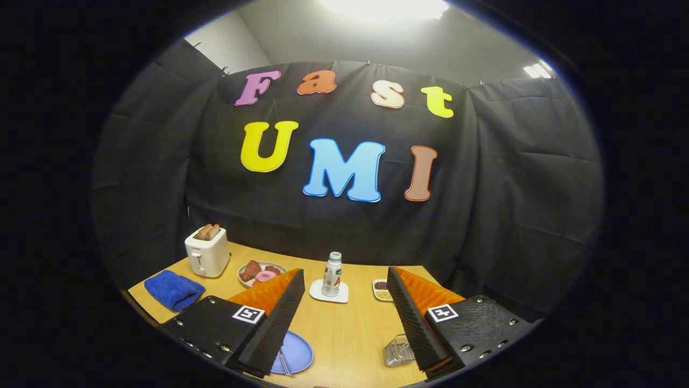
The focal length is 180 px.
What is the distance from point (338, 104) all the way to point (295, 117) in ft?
0.66

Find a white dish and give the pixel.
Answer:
[387, 290]

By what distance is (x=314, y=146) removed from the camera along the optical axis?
694mm

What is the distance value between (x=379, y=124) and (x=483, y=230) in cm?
74.0

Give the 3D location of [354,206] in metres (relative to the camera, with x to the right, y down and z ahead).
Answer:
(0.026, 0.026, 0.731)

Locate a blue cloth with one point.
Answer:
(173, 290)

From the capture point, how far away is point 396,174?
71.4 centimetres

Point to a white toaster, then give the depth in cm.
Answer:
[206,252], 41.7 cm

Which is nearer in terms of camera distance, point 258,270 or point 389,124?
point 258,270

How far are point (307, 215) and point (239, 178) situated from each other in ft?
1.25

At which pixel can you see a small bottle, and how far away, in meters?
(332, 275), 0.502 meters

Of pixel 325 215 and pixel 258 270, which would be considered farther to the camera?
pixel 325 215

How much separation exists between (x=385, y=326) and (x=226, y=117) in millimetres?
1210

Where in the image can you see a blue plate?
(299, 352)

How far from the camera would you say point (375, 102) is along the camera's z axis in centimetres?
66.7

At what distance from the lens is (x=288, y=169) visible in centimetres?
70.6

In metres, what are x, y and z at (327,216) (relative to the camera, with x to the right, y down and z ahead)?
(-0.089, 0.073, 0.735)

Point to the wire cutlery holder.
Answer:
(398,350)

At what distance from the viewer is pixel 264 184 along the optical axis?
713mm

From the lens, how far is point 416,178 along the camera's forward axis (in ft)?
2.36

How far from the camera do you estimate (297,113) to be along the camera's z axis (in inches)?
26.42

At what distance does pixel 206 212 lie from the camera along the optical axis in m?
0.72
